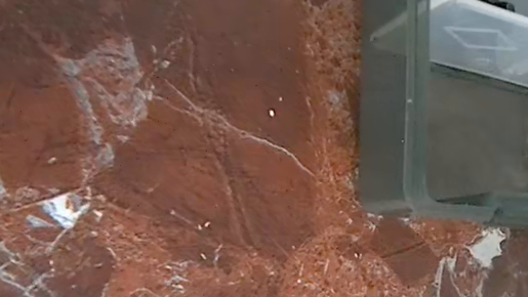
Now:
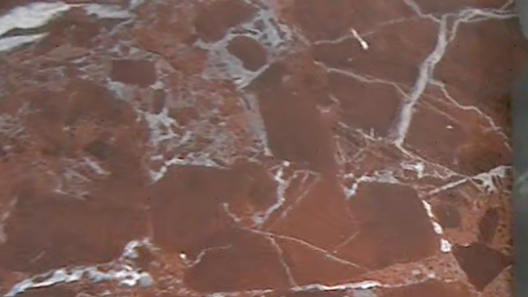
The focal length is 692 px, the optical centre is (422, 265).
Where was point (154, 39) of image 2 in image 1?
out of view
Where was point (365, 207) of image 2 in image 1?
out of view
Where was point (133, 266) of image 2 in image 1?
out of view
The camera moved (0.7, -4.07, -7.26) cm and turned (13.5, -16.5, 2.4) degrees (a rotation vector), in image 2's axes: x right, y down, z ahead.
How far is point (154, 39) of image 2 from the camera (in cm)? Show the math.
In image 1: out of view, so can't triangulate
Depth by eye ≈ 32.9 cm
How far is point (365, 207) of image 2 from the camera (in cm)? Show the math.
In image 1: out of view, so can't triangulate
Depth by eye ≈ 34.4 cm
